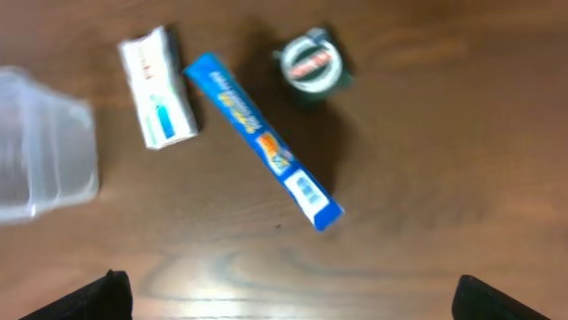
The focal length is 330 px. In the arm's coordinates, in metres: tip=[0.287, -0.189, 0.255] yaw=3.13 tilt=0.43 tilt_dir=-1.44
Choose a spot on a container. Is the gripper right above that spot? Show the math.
Container: at (34, 136)
Spot straight below the gripper: (306, 223)
Gap right in the picture: about -0.242 m
Gap up in the picture: about 0.071 m
Picture right, in the arm's axes = (cos(yaw), sin(yaw)) = (cos(3.13), sin(3.13)) = (-1.000, 0.012)
Picture up, in the arm's axes = (-sin(yaw), cos(yaw)) = (-0.012, -1.000)
Move = gap right * picture right + gap up * picture up = -0.242 * (-1.000, 0.012) + 0.071 * (-0.012, -1.000) = (0.241, -0.074) m
New position = tip + move = (0.287, -0.189) + (0.241, -0.074) = (0.528, -0.263) m
Length of the move = sqrt(0.241^2 + (-0.074)^2) = 0.252 m
Lined up (within 0.02 m)? 0.252 >= 0.02, so no
